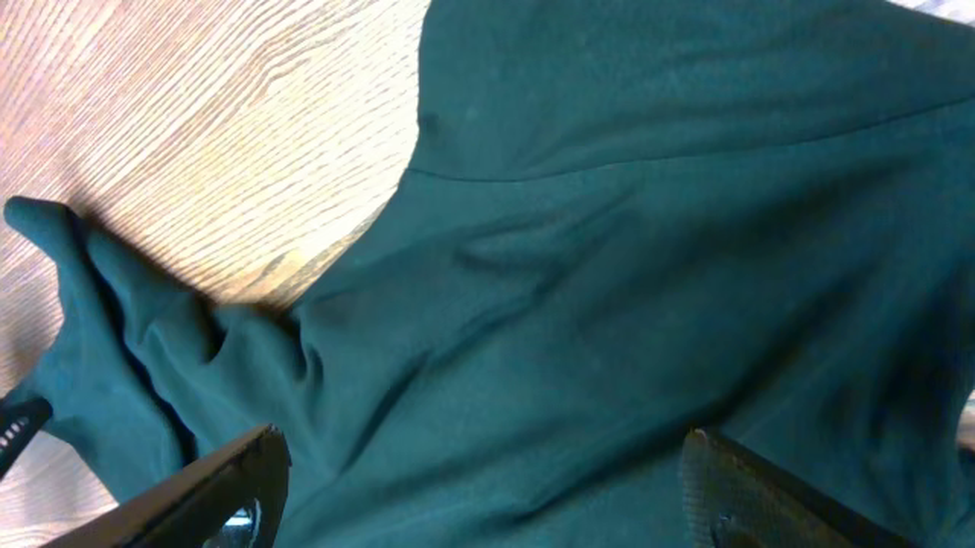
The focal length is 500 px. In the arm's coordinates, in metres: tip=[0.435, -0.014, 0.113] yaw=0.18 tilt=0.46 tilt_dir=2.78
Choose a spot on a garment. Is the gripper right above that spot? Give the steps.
Garment: at (658, 259)
Spot straight below the gripper: (599, 305)
Gap right in the picture ≈ 0.021 m
Gap up in the picture ≈ 0.021 m
Picture right, in the arm's axes = (cos(yaw), sin(yaw)) = (cos(0.18), sin(0.18)) = (0.984, 0.179)
Picture up, in the arm's axes = (-sin(yaw), cos(yaw)) = (-0.179, 0.984)
Move = gap right · picture right + gap up · picture up = 0.021 · (0.984, 0.179) + 0.021 · (-0.179, 0.984) = (0.017, 0.024) m
Goal = tip + move = (0.435, -0.014) + (0.017, 0.024) = (0.452, 0.010) m
Distance to move = √(0.017² + 0.024²) = 0.029 m
Lined up (within 0.02 m)? 0.029 ≥ 0.02, so no
